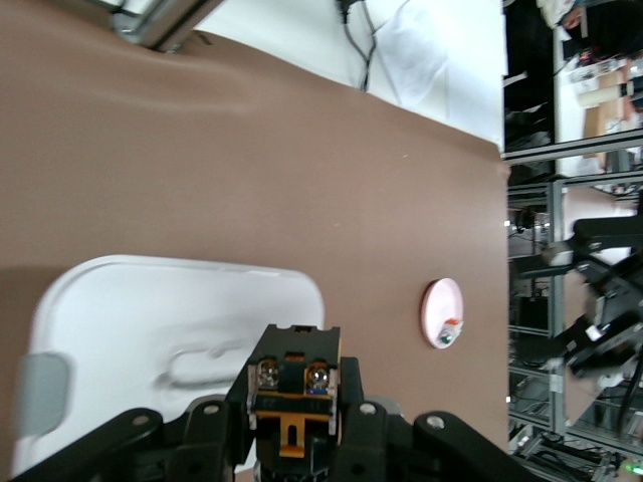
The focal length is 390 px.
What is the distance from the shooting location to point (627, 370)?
0.333 m

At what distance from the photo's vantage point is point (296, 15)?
2.321 ft

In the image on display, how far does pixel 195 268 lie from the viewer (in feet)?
1.339

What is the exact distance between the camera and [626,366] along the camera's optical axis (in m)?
0.333

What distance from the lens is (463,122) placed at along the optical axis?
1.136 meters

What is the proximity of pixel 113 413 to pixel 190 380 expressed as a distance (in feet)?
0.244

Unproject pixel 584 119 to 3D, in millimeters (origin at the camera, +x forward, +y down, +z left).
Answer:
(2117, -688, -1424)

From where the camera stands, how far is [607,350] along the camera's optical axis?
342 millimetres

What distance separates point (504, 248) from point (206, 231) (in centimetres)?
107.4

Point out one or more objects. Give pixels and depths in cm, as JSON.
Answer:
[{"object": "box", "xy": [151, 332], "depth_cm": 37.5}, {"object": "orange switch", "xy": [292, 401], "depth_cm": 12.3}]

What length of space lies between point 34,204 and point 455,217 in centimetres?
94.8

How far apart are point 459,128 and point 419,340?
61.5 centimetres

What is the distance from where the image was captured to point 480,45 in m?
1.222

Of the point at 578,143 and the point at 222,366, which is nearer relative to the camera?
the point at 222,366

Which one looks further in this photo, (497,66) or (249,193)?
(497,66)

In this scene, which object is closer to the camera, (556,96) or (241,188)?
(241,188)

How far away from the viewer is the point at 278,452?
12.6cm

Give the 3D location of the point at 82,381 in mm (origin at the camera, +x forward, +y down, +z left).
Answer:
(335, 118, 210)
